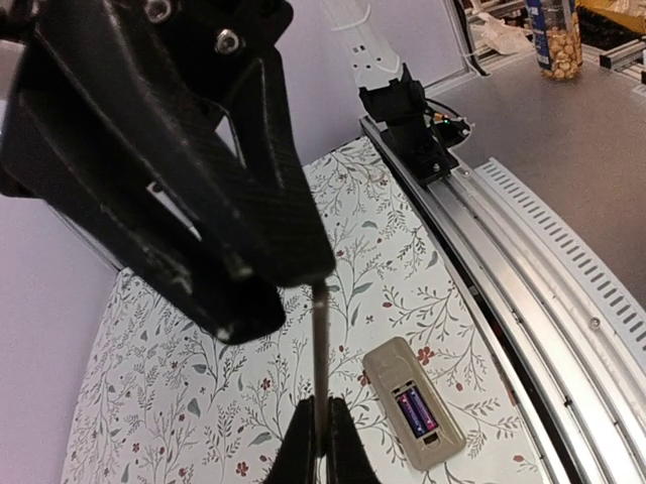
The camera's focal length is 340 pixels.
Question: What's the depth to the spot at pixel (337, 291)? Answer in a sentence.
Answer: Its depth is about 0.424 m.

Question: What's the depth to the spot at pixel (339, 338)? Answer in a sentence.
Answer: Its depth is about 0.374 m.

Question: What's the depth to the spot at pixel (617, 286)? Answer in a sentence.
Answer: Its depth is about 0.246 m.

Question: What's the depth to the spot at pixel (108, 311)? Answer in a sentence.
Answer: Its depth is about 0.690 m.

Question: What's the depth to the spot at pixel (460, 283)? Answer in a sentence.
Answer: Its depth is about 0.365 m.

